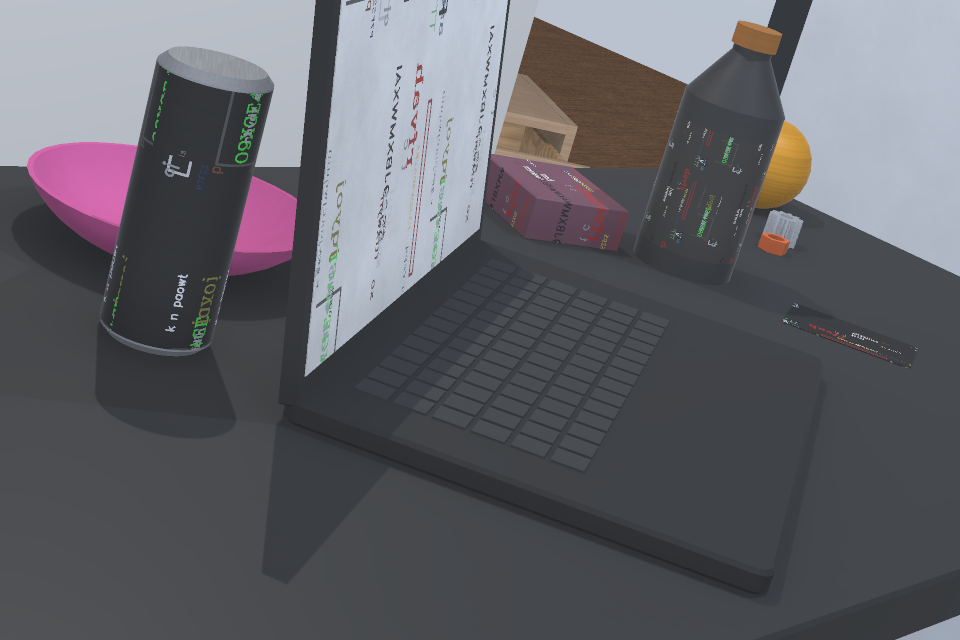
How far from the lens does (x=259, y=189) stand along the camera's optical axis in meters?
1.01

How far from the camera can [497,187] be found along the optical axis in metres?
1.21

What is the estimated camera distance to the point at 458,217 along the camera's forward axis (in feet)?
3.37

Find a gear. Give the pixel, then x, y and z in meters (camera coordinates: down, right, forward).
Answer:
(784, 226), at (-0.069, 0.226, 1.336)

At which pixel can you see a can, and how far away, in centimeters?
(185, 200), 79.6 centimeters

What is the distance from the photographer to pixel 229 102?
78.4 cm

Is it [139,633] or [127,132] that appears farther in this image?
[127,132]

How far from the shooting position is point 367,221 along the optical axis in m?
0.84

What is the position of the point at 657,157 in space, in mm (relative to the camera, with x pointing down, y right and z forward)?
(-469, 512, 5197)

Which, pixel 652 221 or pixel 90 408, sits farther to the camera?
pixel 652 221

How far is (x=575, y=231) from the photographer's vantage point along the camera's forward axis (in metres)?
1.18

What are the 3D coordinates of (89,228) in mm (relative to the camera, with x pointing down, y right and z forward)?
(-45, -193, 890)

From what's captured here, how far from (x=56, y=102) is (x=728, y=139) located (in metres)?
0.52

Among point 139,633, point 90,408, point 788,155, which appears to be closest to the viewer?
point 139,633

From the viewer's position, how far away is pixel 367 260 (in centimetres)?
85.8

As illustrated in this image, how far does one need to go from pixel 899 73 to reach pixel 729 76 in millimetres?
398

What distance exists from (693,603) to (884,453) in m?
0.28

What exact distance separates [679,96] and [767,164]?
509.7 cm

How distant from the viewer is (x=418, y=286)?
3.176 ft
